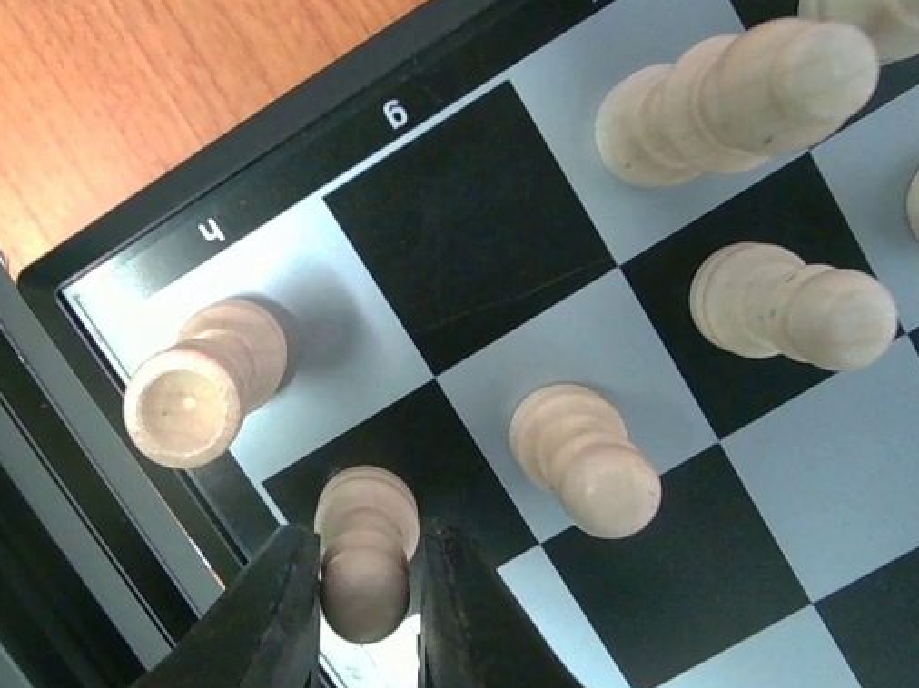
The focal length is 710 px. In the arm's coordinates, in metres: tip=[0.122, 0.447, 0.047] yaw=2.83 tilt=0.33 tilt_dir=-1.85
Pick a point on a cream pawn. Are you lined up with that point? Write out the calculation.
Cream pawn: at (367, 543)
Spot straight below the gripper: (379, 566)
Offset right in the image ≈ -0.002 m
Offset up in the image ≈ 0.004 m
Image right, in the arm's axes = (cos(yaw), sin(yaw)) = (cos(2.83), sin(2.83)) = (-0.952, 0.307)
Image up, in the arm's axes = (-sin(yaw), cos(yaw)) = (-0.307, -0.952)
Move = offset right × image right + offset up × image up = -0.002 × (-0.952, 0.307) + 0.004 × (-0.307, -0.952) = (0.001, -0.004) m
Goal = tip + move = (0.122, 0.447) + (0.001, -0.004) = (0.123, 0.443) m
Distance to move = √(0.001² + (-0.004)²) = 0.004 m
Lined up (within 0.02 m)? 0.004 < 0.02, so yes
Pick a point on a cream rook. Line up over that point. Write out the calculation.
Cream rook: at (204, 380)
Spot straight below the gripper: (379, 566)
Offset right in the image ≈ -0.020 m
Offset up in the image ≈ 0.028 m
Image right, in the arm's axes = (cos(yaw), sin(yaw)) = (cos(2.83), sin(2.83)) = (-0.952, 0.307)
Image up, in the arm's axes = (-sin(yaw), cos(yaw)) = (-0.307, -0.952)
Move = offset right × image right + offset up × image up = -0.020 × (-0.952, 0.307) + 0.028 × (-0.307, -0.952) = (0.010, -0.033) m
Goal = tip + move = (0.122, 0.447) + (0.010, -0.033) = (0.132, 0.414) m
Distance to move = √(0.010² + (-0.033)²) = 0.034 m
Lined up before the move (within 0.02 m)? 0.034 ≥ 0.02, so no
